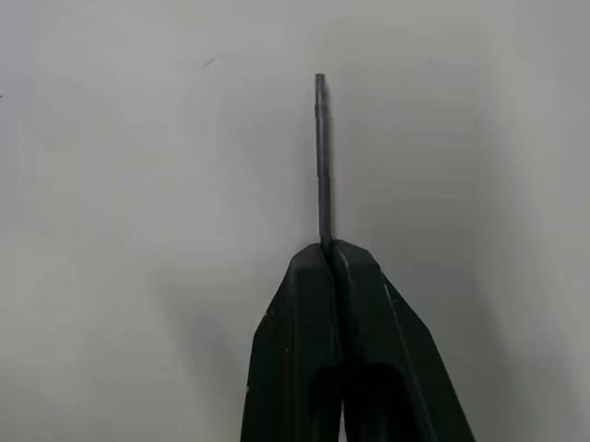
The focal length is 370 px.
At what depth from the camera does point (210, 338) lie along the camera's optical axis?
104 mm

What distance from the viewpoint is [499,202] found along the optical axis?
99 mm

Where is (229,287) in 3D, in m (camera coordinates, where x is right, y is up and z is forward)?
(-0.017, -0.018, 0.103)

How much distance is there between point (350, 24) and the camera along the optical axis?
92 millimetres

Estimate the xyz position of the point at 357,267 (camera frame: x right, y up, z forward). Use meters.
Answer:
(0.014, -0.009, 0.075)

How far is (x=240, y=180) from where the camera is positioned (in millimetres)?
99

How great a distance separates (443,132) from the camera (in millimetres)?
97

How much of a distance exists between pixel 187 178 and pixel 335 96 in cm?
4.5

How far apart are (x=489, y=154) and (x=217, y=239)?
0.078m

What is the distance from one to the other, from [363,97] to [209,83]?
0.041 m

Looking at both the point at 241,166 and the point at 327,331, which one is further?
the point at 241,166

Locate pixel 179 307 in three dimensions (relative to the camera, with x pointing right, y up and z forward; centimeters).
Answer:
(-3.2, -2.4, 10.3)

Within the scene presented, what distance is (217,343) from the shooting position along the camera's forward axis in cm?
10.4

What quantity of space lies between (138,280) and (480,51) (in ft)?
0.368

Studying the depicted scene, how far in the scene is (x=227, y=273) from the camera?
10.3cm

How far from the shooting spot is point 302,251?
0.291 ft

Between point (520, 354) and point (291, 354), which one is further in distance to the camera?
point (520, 354)

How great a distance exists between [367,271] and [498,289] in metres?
0.052

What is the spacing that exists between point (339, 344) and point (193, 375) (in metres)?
0.060

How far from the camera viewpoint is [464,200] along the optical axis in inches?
3.89

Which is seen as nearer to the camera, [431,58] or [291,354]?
[291,354]
